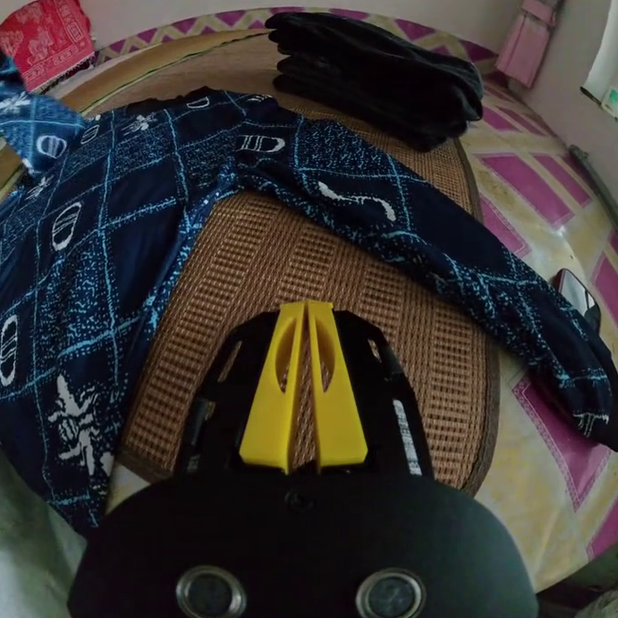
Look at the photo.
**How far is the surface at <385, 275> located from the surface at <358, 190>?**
Around 136 millimeters.

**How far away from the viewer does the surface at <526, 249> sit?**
Around 340 millimeters.

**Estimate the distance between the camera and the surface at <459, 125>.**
Around 319 millimeters.

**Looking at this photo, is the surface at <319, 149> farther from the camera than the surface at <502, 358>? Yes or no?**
Yes.

